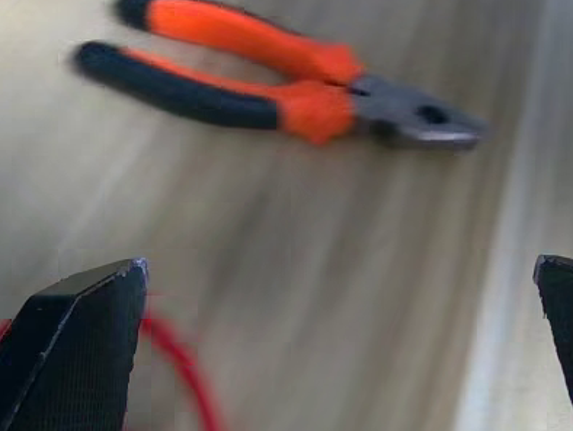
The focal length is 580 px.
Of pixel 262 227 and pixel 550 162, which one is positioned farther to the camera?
pixel 550 162

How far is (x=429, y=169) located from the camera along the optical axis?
0.232 metres

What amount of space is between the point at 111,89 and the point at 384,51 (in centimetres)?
12.2

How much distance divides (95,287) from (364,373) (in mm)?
124

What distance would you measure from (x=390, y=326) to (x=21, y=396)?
15.0 cm

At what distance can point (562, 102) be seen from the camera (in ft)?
0.878

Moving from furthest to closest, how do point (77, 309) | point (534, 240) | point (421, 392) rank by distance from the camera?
point (534, 240) → point (421, 392) → point (77, 309)

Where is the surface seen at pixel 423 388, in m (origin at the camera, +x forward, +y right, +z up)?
(0.187, 0.045, -0.057)

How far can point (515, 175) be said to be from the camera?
0.239m

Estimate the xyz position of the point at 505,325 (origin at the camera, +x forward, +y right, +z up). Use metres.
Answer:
(0.203, 0.078, -0.040)

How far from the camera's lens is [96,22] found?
0.784ft

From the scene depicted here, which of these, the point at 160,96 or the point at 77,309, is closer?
the point at 77,309

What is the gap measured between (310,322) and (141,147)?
0.089 metres

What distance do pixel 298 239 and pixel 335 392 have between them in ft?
0.180

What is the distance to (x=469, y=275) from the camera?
211mm

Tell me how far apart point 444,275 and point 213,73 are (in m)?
0.120

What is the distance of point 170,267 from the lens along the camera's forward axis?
0.191 meters

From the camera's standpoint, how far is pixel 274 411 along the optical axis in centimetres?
17.4

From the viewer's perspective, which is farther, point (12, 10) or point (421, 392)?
point (12, 10)

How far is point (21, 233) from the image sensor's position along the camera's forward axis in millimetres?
186

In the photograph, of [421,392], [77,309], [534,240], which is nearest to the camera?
[77,309]

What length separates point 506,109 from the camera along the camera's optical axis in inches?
10.20

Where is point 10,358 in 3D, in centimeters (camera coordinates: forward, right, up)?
(6.6, -3.2, -1.7)
